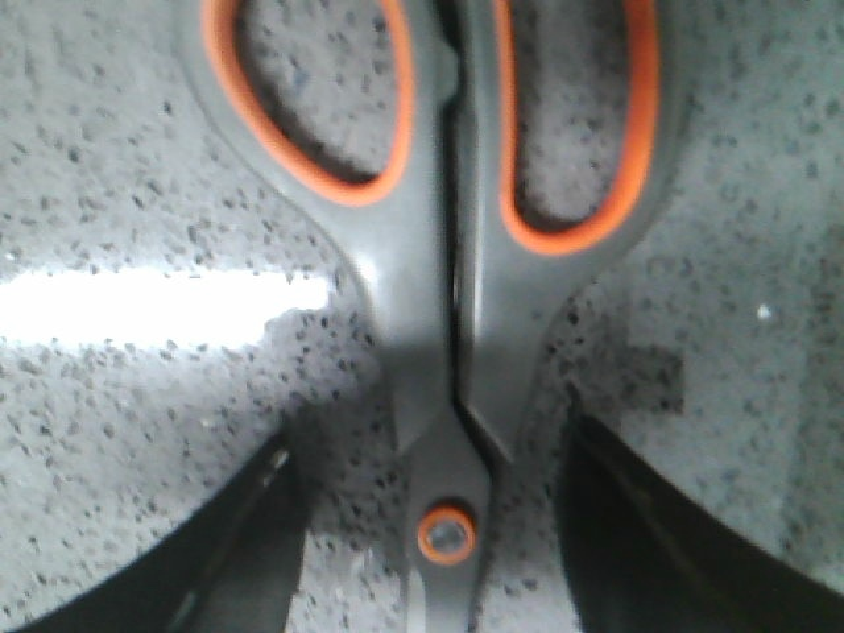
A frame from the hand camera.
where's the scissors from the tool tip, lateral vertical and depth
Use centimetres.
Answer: right 0.6, up 3.7, forward 0.1
